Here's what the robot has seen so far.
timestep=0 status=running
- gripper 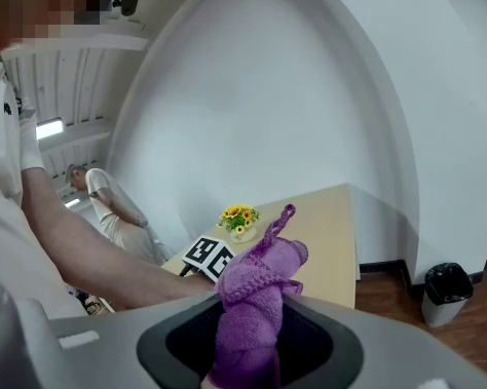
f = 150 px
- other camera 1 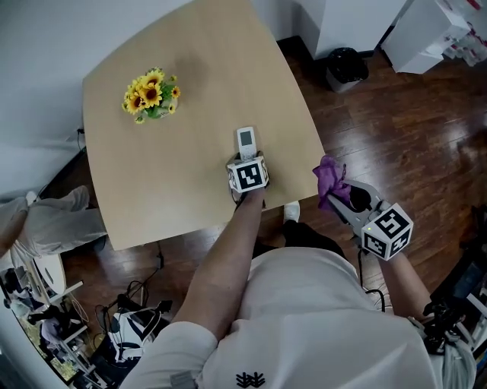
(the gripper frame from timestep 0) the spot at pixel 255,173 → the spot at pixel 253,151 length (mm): 163
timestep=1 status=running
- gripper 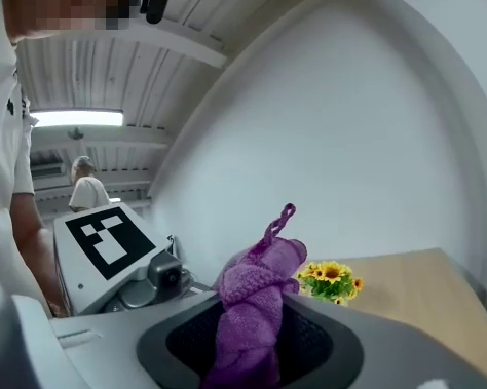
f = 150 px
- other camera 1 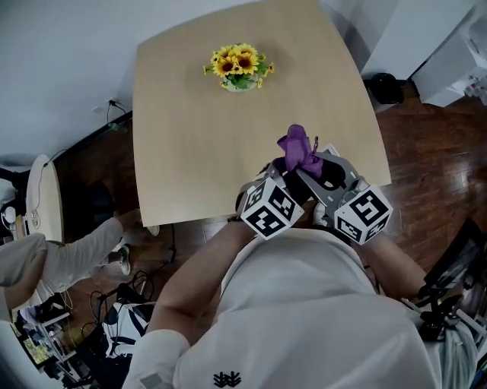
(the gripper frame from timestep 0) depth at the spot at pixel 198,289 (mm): 228
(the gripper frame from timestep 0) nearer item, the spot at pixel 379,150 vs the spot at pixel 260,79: spot at pixel 379,150
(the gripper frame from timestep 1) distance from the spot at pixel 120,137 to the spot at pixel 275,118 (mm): 2487
